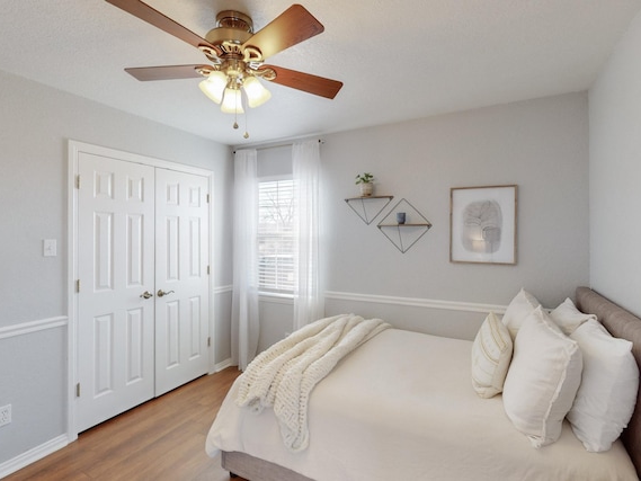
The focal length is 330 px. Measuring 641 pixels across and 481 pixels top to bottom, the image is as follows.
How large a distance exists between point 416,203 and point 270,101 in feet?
5.02

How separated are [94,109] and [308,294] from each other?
2.43 meters

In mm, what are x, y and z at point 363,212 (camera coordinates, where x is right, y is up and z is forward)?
(429, 279, 3309)

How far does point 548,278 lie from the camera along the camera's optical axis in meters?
2.54

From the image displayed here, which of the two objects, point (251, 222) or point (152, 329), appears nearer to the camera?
point (152, 329)

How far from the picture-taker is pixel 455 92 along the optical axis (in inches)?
97.2

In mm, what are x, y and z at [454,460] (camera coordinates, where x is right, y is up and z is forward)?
(601, -984, 1480)

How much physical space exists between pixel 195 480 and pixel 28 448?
1.22 metres

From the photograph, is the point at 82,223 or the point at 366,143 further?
the point at 366,143

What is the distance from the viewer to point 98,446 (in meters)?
2.45

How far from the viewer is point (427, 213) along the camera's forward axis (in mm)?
2988

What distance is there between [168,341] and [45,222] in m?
1.48

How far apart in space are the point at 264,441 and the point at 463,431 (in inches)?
42.0

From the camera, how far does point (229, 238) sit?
3985 millimetres

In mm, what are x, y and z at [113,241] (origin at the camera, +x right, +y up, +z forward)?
(-1731, -10, 2834)

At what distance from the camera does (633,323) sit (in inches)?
56.5

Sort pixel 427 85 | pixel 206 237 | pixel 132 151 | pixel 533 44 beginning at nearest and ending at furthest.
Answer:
pixel 533 44 → pixel 427 85 → pixel 132 151 → pixel 206 237

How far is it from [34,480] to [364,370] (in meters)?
2.17

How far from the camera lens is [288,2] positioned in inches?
59.6

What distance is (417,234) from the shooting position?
9.95 ft

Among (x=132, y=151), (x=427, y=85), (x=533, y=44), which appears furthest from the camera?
(x=132, y=151)

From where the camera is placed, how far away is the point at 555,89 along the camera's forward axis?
239cm

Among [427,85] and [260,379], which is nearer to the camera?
[260,379]
